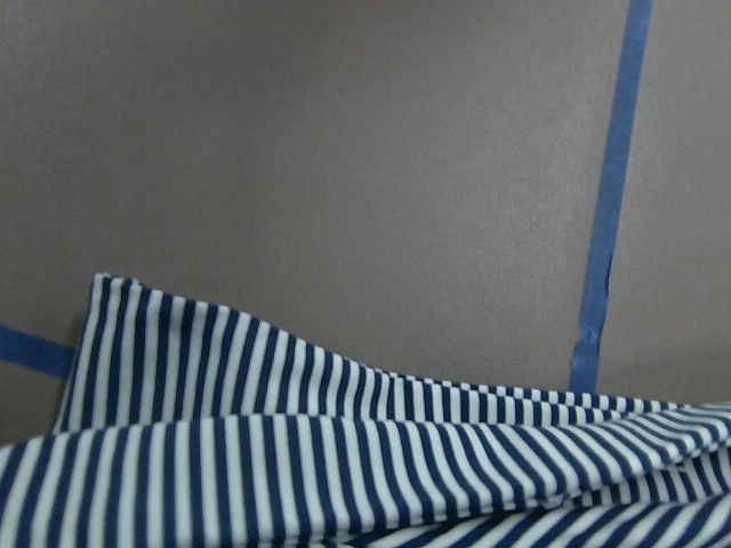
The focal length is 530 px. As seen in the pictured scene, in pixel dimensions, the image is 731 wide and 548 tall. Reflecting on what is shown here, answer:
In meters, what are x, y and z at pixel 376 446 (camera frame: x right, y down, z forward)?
(0.003, 0.053, 0.161)

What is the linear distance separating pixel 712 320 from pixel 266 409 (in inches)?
6.66

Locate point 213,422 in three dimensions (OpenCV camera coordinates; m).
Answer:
(-0.046, 0.045, 0.158)

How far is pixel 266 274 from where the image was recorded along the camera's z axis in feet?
0.588

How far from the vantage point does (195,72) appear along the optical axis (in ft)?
0.637

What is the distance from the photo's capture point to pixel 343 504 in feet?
0.489

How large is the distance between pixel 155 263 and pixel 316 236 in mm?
54

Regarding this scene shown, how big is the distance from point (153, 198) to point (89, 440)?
3.12 inches

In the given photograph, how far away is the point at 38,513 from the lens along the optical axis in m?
0.137

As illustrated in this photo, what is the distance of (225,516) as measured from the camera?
0.143m

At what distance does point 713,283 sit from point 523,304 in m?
0.079

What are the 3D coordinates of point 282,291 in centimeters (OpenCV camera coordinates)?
(-2.9, 0.7, 17.9)

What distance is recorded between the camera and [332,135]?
19.5 cm

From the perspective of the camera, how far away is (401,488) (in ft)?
0.506

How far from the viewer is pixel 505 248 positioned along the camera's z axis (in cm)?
19.7

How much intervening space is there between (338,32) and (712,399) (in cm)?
19.8

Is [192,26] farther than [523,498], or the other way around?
[192,26]

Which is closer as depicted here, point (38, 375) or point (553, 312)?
point (38, 375)

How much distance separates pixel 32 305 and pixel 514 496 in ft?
0.524

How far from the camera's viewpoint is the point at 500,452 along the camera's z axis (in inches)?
6.58
